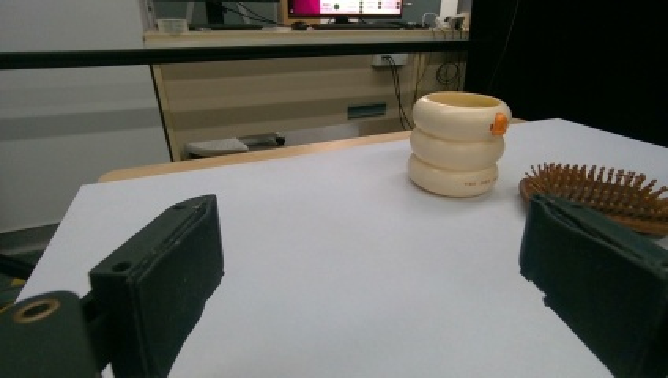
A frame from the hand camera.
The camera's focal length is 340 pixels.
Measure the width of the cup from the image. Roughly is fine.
99 mm.

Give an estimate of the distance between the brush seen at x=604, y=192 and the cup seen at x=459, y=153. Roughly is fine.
152 mm.

